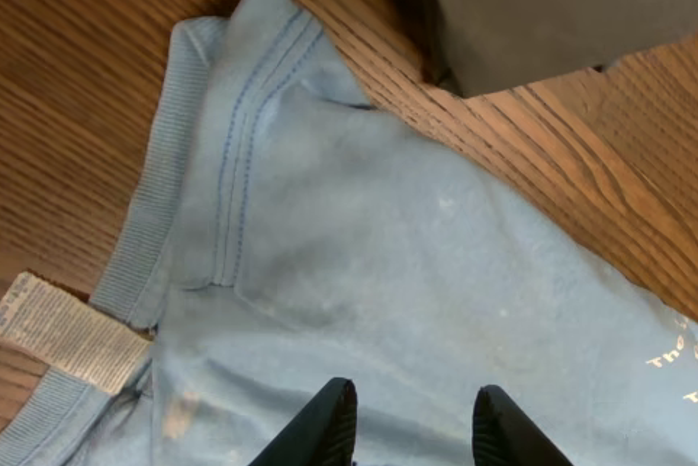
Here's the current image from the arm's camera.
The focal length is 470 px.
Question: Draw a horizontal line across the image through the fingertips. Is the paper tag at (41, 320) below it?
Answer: no

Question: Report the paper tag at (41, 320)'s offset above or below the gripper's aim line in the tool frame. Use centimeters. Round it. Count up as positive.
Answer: -3

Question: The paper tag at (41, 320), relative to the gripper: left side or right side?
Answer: left

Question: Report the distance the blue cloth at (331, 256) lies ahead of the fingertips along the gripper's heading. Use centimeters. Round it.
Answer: 9

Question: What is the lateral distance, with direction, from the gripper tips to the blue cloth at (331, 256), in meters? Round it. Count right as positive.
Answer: -0.03

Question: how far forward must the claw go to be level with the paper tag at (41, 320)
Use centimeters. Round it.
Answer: 6

